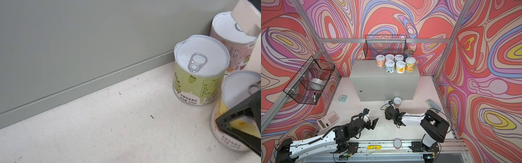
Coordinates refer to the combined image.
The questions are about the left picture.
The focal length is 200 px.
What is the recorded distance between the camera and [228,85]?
8.44 inches

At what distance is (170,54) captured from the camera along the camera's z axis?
0.327m

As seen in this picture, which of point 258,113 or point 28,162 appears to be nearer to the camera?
point 258,113

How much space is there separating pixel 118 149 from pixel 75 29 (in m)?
0.137

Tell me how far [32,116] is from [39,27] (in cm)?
12.1

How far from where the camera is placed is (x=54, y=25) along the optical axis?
24.0 cm

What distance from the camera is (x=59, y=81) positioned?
0.287 meters

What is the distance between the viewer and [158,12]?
0.892 feet

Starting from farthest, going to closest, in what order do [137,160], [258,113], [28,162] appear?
[28,162] > [137,160] > [258,113]

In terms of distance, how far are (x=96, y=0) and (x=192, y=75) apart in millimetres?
129

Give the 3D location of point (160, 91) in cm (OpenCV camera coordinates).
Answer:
(4.7, 1.4, 30.1)

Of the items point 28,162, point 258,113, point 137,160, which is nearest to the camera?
point 258,113

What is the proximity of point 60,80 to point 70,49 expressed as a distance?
0.150 ft

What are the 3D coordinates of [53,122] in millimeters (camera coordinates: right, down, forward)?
(-95, 52, 294)

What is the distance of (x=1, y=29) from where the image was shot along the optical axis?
228 millimetres

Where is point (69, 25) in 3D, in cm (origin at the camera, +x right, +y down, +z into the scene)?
(-6.0, -5.4, 24.5)

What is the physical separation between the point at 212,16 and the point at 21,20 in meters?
0.247

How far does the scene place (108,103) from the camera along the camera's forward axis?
0.301 meters

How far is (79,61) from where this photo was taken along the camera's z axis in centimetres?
27.9

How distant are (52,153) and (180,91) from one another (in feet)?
0.569

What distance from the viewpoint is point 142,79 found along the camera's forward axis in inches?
12.68

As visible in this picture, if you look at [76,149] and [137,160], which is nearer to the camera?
[137,160]

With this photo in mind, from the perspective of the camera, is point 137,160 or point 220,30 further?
point 220,30
